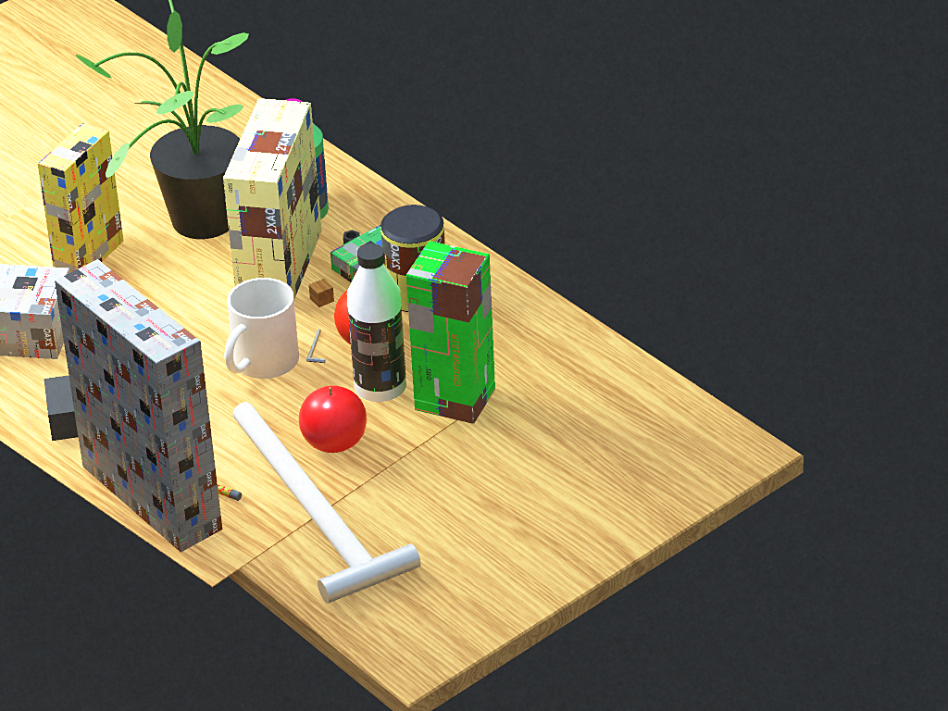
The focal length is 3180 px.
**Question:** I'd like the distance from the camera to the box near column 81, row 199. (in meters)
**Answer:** 3.8 m.

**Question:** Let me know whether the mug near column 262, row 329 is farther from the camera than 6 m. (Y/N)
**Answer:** N.

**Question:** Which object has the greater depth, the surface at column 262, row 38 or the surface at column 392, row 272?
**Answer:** The surface at column 262, row 38.

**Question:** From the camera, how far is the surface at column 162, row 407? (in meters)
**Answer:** 3.3 m.

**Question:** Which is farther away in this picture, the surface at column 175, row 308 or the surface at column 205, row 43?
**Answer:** The surface at column 205, row 43.

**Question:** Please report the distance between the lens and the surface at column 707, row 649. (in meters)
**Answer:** 4.6 m.

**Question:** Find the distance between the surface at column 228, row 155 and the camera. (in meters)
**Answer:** 3.8 m.

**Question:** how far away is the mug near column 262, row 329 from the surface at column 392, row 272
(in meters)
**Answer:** 0.2 m.

